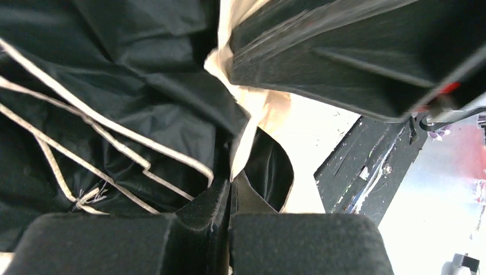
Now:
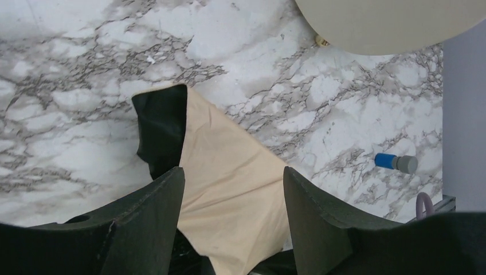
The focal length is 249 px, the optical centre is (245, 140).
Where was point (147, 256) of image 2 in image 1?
on the gripper
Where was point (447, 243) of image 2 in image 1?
on the gripper
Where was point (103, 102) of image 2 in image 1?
out of view
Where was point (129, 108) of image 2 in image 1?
out of view
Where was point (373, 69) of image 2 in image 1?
out of view
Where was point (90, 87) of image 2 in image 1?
out of view
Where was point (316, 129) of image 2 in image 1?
out of view
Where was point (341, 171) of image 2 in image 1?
out of view
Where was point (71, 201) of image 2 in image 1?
out of view
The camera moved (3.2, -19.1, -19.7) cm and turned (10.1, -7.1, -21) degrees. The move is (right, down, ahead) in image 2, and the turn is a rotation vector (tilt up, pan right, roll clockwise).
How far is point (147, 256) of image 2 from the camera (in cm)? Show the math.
Same point in image 1: it moves with the camera, so can't triangulate
Depth ≈ 8.9 cm
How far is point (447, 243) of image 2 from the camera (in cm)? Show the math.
Same point in image 1: it moves with the camera, so can't triangulate
Depth ≈ 3.4 cm
